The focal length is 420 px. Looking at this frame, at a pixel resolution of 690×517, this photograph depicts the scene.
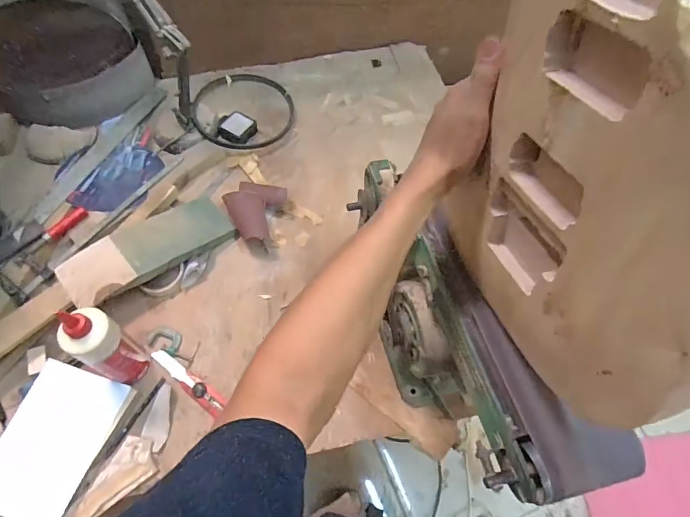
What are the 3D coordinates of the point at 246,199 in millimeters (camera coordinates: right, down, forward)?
(-191, -114, 801)

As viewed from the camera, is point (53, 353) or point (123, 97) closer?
point (53, 353)

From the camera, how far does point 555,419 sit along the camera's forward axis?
438mm

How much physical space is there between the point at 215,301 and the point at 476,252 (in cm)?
49.4

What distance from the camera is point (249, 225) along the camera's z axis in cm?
79.2

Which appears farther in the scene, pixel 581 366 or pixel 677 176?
pixel 581 366

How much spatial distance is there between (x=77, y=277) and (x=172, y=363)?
0.212m

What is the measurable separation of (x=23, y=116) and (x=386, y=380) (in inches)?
36.92

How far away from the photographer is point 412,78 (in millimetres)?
1039

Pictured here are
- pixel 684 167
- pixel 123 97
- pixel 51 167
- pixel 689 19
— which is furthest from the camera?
pixel 123 97

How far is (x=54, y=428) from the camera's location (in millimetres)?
689

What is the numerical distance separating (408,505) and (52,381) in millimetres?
1038

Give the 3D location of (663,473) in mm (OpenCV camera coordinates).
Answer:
(937, 637, 1328)

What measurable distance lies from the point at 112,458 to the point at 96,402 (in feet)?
0.598

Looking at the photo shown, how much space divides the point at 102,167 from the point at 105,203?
0.103m

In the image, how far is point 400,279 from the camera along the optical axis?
0.620 meters

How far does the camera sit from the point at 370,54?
1.118 meters

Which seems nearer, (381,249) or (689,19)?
(689,19)

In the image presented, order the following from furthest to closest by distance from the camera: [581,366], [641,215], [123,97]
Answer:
[123,97]
[581,366]
[641,215]

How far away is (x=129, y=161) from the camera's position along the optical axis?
871mm

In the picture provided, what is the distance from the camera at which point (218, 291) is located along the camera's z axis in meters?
0.775

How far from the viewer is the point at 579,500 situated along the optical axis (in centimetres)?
129.6

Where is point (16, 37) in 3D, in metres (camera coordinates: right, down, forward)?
(-0.774, -0.521, 0.947)
